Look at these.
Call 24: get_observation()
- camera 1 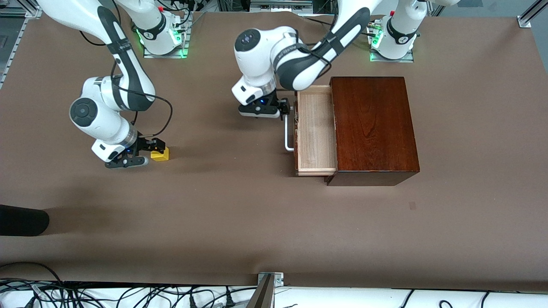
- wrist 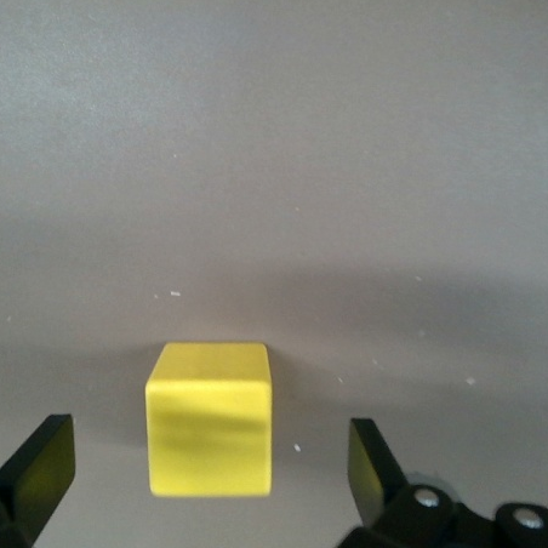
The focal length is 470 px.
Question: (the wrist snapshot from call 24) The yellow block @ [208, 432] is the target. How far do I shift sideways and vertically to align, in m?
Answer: 0.004 meters left, 0.012 meters down.

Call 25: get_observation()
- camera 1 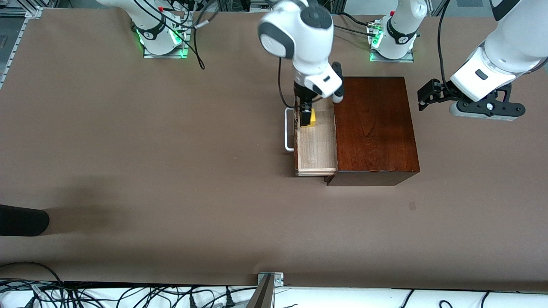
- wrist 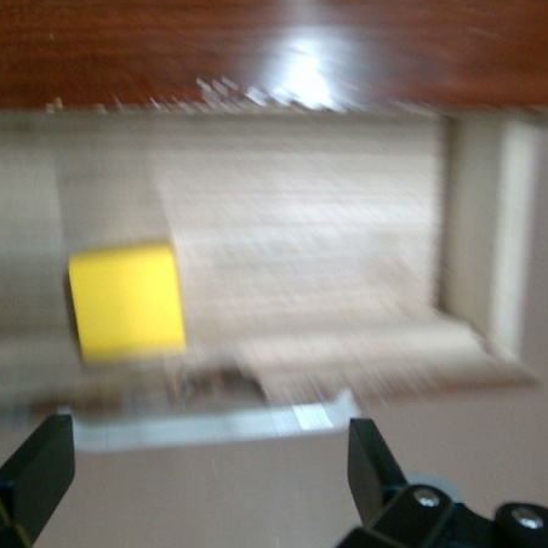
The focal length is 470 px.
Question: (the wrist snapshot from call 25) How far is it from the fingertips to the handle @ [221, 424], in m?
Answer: 0.079 meters.

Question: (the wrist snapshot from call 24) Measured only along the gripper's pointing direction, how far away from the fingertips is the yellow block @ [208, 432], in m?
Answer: 0.022 meters.

